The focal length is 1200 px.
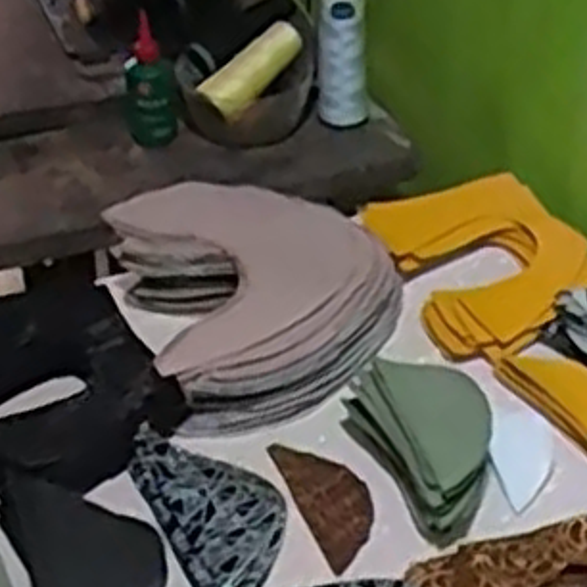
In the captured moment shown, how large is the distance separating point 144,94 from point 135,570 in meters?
0.49

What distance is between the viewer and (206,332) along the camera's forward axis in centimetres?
80.5

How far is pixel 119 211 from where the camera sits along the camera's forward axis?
874mm

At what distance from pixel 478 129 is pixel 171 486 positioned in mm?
440

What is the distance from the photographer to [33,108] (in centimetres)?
112.0

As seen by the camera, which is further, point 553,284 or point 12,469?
point 553,284

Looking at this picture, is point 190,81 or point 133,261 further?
point 190,81

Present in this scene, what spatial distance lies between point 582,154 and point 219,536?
38.7 centimetres

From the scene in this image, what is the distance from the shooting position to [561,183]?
90.0cm

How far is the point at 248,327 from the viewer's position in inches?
31.61

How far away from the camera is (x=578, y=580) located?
65.0cm

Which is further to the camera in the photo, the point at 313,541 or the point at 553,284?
the point at 553,284

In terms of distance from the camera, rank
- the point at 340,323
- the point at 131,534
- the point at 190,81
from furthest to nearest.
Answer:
the point at 190,81
the point at 340,323
the point at 131,534

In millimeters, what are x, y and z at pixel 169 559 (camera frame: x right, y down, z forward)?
(-69, 150, 697)

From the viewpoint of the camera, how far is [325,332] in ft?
2.62

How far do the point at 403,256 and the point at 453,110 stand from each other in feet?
0.71

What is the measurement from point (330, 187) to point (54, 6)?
0.40m

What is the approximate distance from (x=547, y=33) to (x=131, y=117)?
0.38 metres

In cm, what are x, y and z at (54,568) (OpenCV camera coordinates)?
(-13.3, 15.4, 69.9)

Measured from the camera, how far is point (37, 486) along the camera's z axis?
73.3cm

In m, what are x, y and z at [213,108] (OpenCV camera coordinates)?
(-0.069, -0.162, 1.045)

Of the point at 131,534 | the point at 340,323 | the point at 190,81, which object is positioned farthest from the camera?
the point at 190,81

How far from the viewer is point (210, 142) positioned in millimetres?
1084
